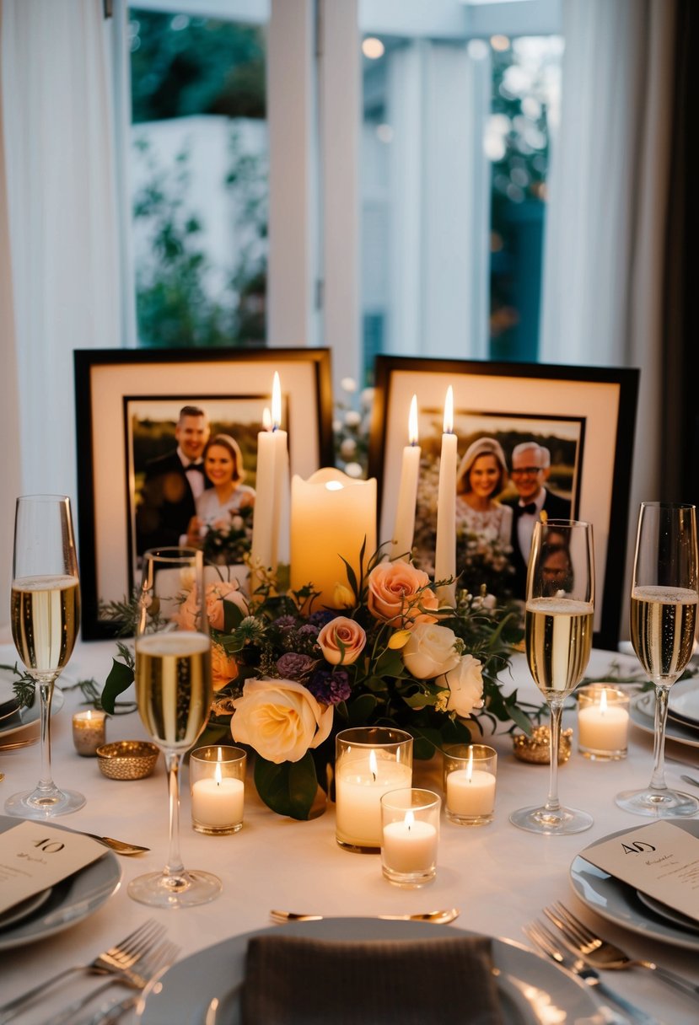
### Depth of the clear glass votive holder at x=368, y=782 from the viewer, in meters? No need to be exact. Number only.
1.08

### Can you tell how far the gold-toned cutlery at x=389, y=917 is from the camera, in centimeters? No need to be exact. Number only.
94

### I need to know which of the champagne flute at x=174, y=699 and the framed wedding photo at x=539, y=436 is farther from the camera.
framed wedding photo

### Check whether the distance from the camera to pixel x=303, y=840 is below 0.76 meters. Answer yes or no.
no

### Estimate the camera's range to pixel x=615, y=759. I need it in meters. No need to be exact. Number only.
1.25

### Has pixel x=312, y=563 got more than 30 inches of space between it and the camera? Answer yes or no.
yes

